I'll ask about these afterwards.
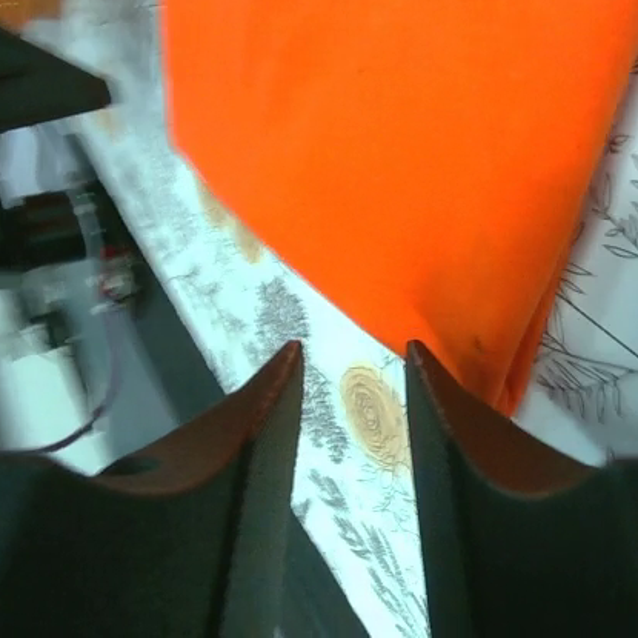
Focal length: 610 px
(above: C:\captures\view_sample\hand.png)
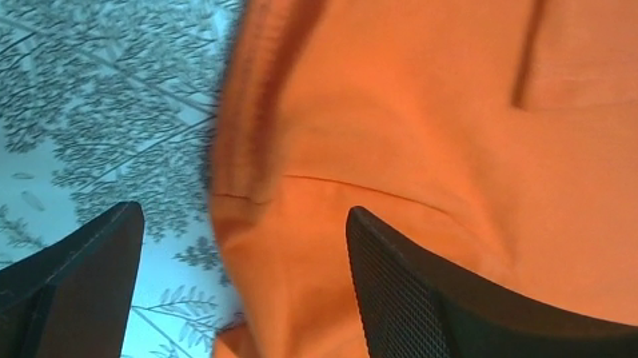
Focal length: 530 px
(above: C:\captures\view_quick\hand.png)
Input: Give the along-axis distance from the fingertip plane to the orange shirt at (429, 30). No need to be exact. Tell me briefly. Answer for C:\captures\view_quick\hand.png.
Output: 3 inches along the approach axis.
